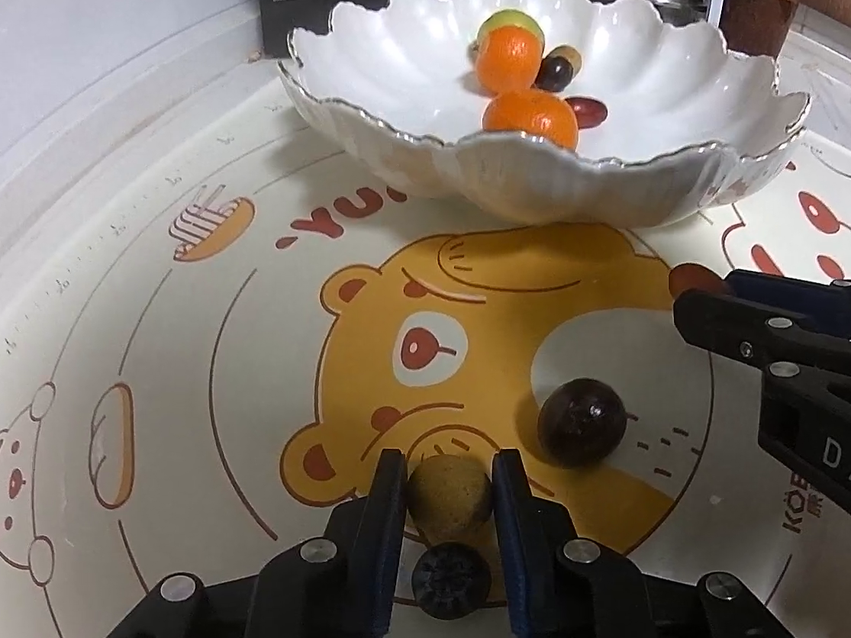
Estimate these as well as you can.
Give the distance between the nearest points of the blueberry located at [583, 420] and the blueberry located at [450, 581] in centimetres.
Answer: 3.5
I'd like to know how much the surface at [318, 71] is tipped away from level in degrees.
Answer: 58
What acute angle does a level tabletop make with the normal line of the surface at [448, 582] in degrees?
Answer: 82
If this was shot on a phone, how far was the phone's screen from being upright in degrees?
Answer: 51
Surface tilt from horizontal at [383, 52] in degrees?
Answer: 51
